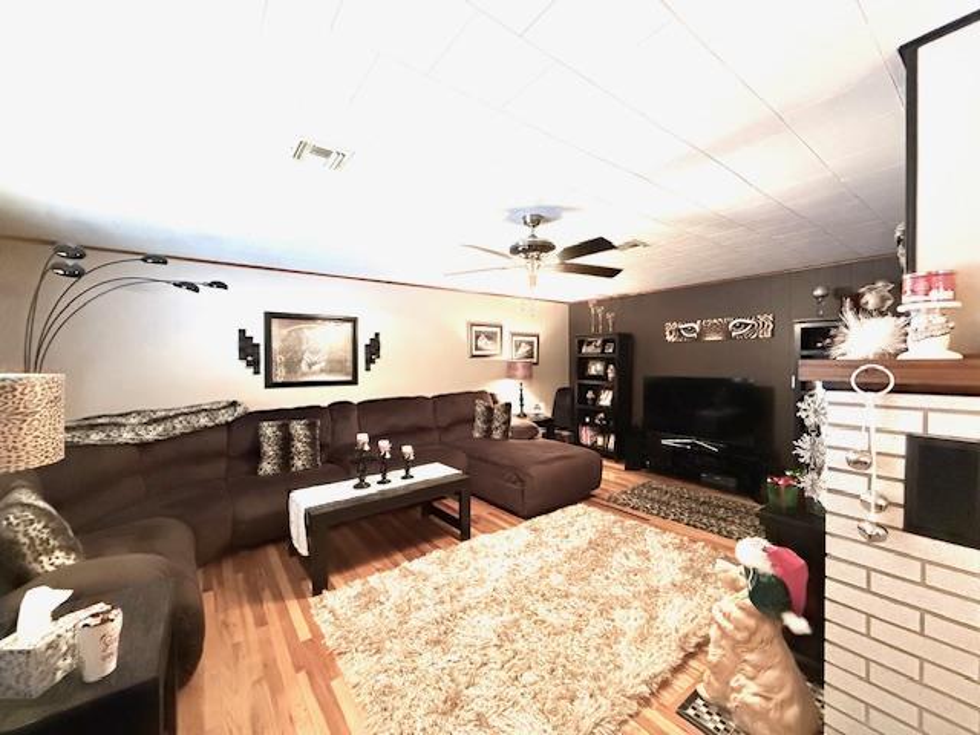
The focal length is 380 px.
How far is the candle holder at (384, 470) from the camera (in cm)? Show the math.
Edge pixels: (386, 452), (384, 484)
Physical size ≈ 23.8 cm
Size in pixels = sqrt((386 - 384)^2 + (484 - 452)^2) = 32 px
Depth = focal length * physical size / size in pixels = 380 * 23.8 / 32 = 282.6 cm
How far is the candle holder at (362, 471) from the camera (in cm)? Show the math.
Edge pixels: (361, 448), (361, 490)
Physical size ≈ 30.1 cm
Size in pixels = 490 - 448 = 42 px
Depth = focal length * physical size / size in pixels = 380 * 30.1 / 42 = 272.3 cm
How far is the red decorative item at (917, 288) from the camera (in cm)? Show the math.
Edge pixels: (916, 272), (916, 302)
Physical size ≈ 8.4 cm
Size in pixels = 302 - 272 = 30 px
Depth = focal length * physical size / size in pixels = 380 * 8.4 / 30 = 106.4 cm
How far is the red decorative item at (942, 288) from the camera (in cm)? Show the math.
Edge pixels: (942, 270), (942, 301)
Physical size ≈ 8.2 cm
Size in pixels = 301 - 270 = 31 px
Depth = focal length * physical size / size in pixels = 380 * 8.2 / 31 = 100.5 cm
